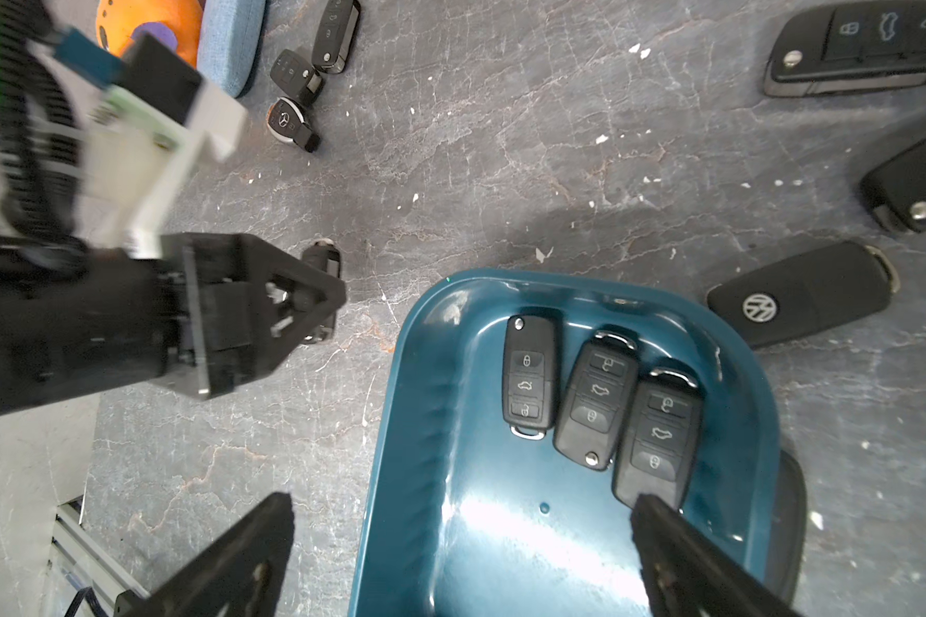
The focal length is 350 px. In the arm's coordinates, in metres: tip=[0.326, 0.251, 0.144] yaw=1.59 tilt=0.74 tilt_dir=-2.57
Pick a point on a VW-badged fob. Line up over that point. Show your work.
VW-badged fob: at (798, 293)
Spot straight below the gripper: (556, 435)
Offset right in the picture ≈ 0.110 m
Offset up in the picture ≈ 0.068 m
Picture right, in the arm's axes = (cos(yaw), sin(yaw)) = (cos(1.59), sin(1.59)) = (-0.019, 1.000)
Picture up, in the arm's axes = (-sin(yaw), cos(yaw)) = (-1.000, -0.019)
Move = offset right × picture right + offset up × picture up = 0.110 × (-0.019, 1.000) + 0.068 × (-1.000, -0.019) = (-0.070, 0.109) m
Target = tip + move = (0.326, 0.251) + (-0.070, 0.109) = (0.256, 0.360) m
Length of the move = √((-0.070)² + 0.109²) = 0.130 m
Lined up already (within 0.02 m)? 0.130 ≥ 0.02, so no
